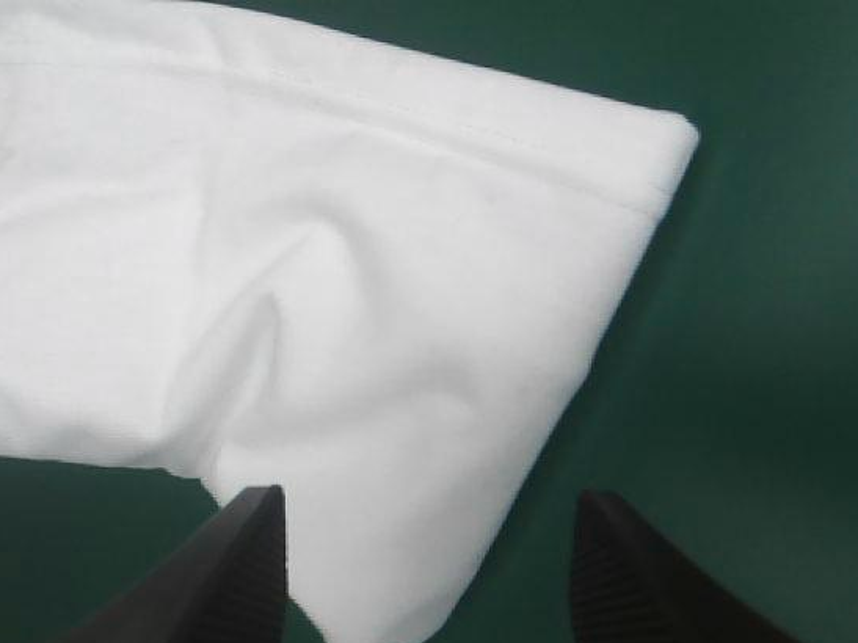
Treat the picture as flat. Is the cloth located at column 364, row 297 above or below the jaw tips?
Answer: Above.
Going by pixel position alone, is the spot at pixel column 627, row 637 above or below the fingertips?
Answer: Below.
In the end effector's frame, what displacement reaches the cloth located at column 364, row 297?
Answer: Left 1.8 centimetres, up 0.6 centimetres and forward 11.2 centimetres.
